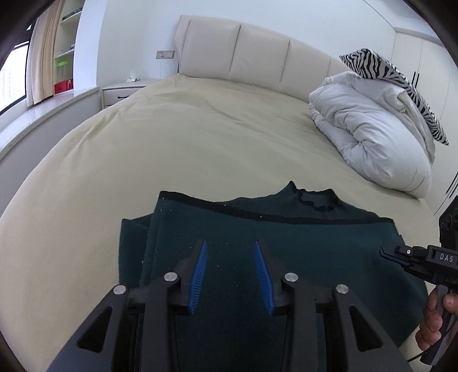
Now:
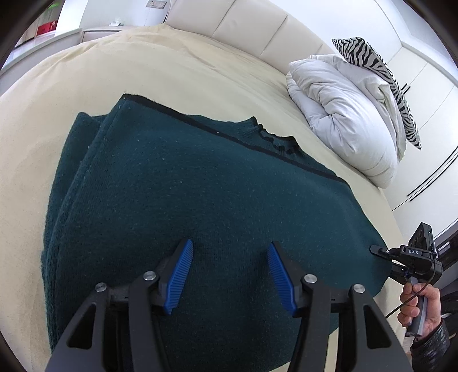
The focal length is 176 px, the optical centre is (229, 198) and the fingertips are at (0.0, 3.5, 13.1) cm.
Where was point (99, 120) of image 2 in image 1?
[144, 225]
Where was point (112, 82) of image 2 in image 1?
[147, 168]
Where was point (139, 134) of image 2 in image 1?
[189, 239]
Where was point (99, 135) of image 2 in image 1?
[149, 247]
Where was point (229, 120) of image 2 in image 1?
[269, 193]
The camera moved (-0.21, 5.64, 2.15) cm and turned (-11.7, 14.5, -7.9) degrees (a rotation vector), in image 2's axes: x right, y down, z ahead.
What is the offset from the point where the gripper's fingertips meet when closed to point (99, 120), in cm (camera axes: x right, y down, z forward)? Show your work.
In image 1: (144, 225)
Lens distortion: too large to triangulate
Estimated depth ≈ 12.1 cm
Right of the camera ≈ -12.3 cm
Down from the camera ≈ -7.3 cm
From the fingertips = (right, down, depth) − fingertips = (-12.3, -7.3, 12.1) − (0.0, 3.5, 13.1) = (-12.3, -10.8, -1.0) cm
Between the fingers? no
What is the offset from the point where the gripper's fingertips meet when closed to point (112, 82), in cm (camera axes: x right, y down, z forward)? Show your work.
In image 1: (147, 168)
Lens distortion: too large to triangulate
Estimated depth ≈ 17.0 cm
Right of the camera ≈ -16.8 cm
Down from the camera ≈ -16.6 cm
From the fingertips = (right, down, depth) − fingertips = (-16.8, -16.6, 17.0) − (0.0, 3.5, 13.1) = (-16.8, -20.1, 3.9) cm
Between the fingers? no
